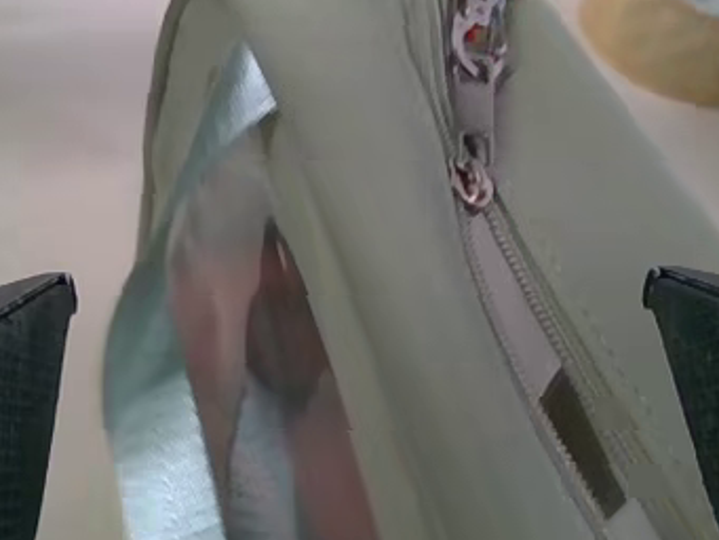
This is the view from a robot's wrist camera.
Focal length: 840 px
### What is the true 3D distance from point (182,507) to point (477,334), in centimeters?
9.1 cm

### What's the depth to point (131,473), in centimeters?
19.5 cm

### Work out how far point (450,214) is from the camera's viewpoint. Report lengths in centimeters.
14.6 cm

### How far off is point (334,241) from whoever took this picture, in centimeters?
14.0 cm

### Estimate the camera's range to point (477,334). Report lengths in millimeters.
131 mm

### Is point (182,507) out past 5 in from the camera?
yep

